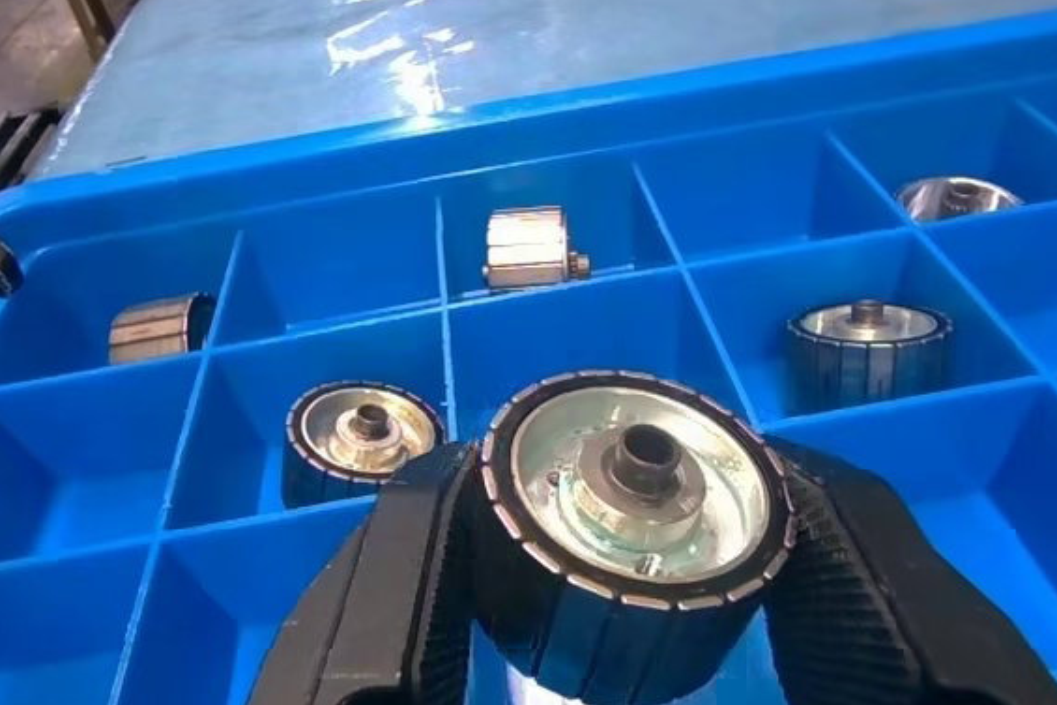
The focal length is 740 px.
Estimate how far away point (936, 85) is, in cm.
18.8
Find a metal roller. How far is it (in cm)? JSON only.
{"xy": [635, 528], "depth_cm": 7.8}
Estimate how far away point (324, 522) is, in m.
0.136
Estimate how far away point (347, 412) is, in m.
0.160
